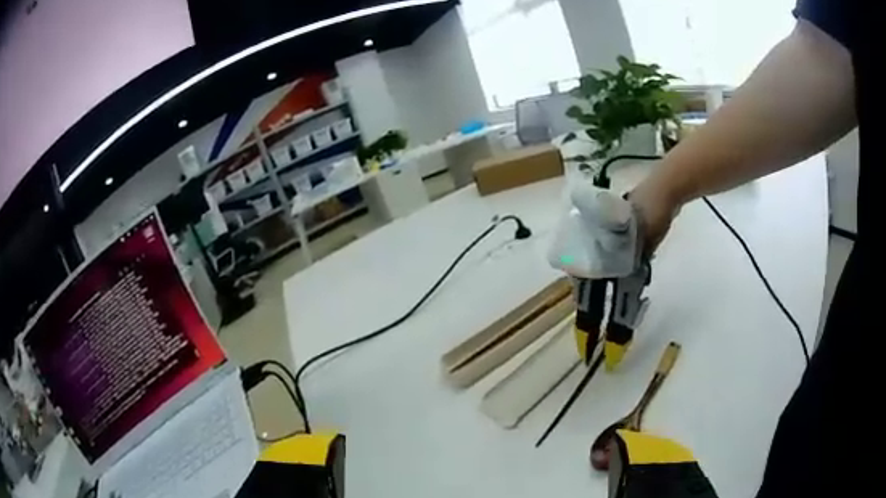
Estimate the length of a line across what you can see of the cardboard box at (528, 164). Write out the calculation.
True size ≈ 29.2 cm
Opposite edges: (474, 179), (560, 157)
Size in pixels = sqrt((560 - 474)^2 + (179 - 157)^2) = 89 px
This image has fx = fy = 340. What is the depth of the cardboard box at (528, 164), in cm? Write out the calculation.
Distance from the camera = focal length * true size / size in pixels = 340 * 29.2 / 89 = 111.6 cm
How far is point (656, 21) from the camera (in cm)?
186.9
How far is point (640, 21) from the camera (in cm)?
195.8
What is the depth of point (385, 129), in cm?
513.5
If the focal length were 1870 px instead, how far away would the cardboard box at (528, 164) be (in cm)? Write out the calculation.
Distance from the camera = focal length * true size / size in pixels = 1870 * 29.2 / 89 = 613.5 cm
